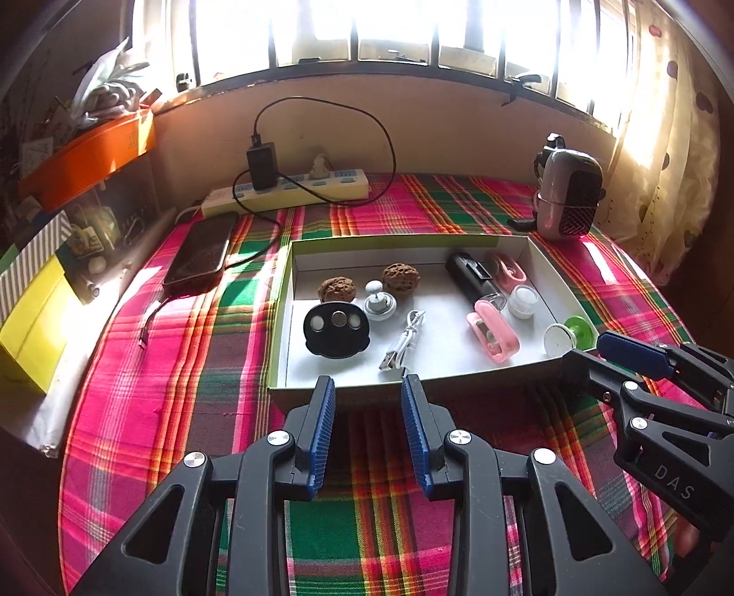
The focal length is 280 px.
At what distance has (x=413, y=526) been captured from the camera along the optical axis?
0.395ft

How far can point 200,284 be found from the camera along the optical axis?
0.828 ft

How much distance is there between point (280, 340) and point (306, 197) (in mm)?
266

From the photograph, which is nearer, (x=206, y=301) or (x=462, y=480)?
(x=462, y=480)

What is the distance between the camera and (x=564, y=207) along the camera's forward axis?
278 millimetres

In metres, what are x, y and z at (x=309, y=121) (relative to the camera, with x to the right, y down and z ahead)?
(-0.098, -0.325, 0.396)

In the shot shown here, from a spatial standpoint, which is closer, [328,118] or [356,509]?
[356,509]

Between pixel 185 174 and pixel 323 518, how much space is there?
1.858ft

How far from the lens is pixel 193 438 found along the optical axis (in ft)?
0.495

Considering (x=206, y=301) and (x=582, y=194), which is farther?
(x=582, y=194)

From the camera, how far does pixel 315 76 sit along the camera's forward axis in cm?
34.0

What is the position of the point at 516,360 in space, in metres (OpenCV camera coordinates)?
(0.115, 0.037, 0.195)

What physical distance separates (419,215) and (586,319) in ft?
0.805

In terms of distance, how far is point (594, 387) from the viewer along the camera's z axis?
0.324ft

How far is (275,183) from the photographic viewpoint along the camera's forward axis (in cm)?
38.0

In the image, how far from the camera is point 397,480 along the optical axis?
140mm

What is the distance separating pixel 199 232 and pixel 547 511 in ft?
1.354
